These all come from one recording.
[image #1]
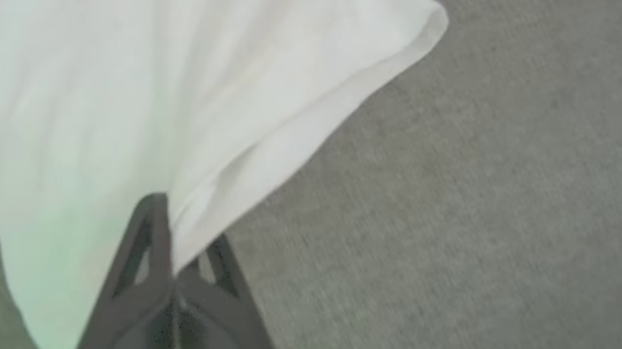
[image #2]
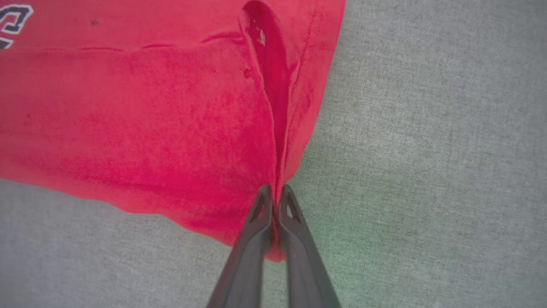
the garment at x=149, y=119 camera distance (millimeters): 127
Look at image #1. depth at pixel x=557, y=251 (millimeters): 206
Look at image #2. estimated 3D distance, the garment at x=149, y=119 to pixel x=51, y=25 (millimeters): 99
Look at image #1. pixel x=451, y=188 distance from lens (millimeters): 196
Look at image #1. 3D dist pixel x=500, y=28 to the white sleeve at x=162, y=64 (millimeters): 126
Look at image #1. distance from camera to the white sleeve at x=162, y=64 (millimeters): 138
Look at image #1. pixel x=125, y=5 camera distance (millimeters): 144
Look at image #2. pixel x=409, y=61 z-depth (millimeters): 124
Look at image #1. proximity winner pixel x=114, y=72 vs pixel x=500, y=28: pixel x=114, y=72
